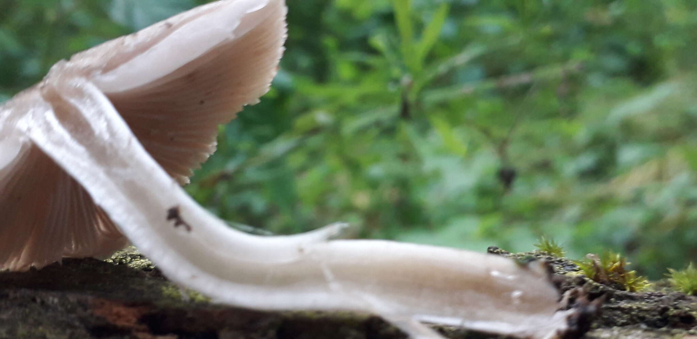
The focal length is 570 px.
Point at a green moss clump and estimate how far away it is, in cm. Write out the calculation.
Location: (612, 271)
Edge pixels: (574, 261), (649, 285)
Size in the image = sqrt((649 - 574)**2 + (285 - 261)**2) = 79 px
Physical size ~ 1.3 cm
Distance = focal length * physical size / size in the image = 570 * 1.3 / 79 = 9.4 cm
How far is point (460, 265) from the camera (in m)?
0.077
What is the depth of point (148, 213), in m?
0.078
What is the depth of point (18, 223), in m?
0.101
